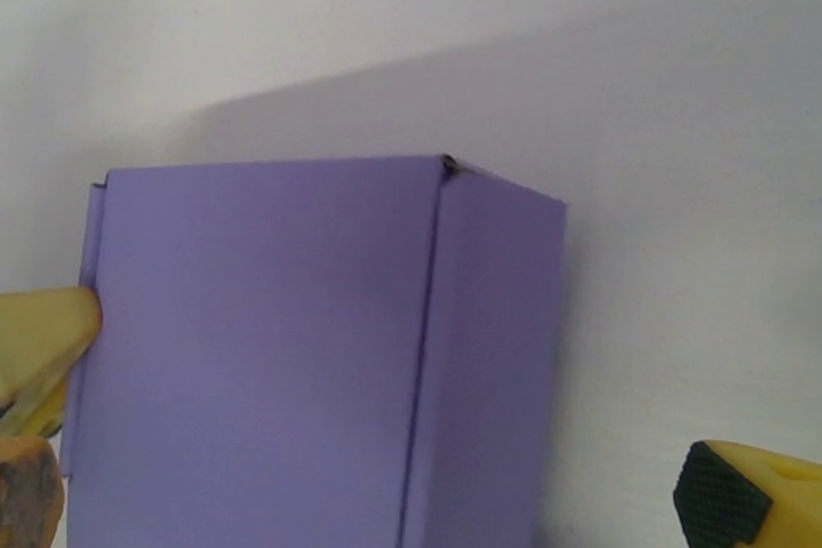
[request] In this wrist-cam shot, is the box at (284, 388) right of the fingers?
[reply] No.
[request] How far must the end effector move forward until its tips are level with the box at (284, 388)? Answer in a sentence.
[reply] Measured along the approach axis, the fingertips are short of the box at (284, 388) by 1.6 inches.
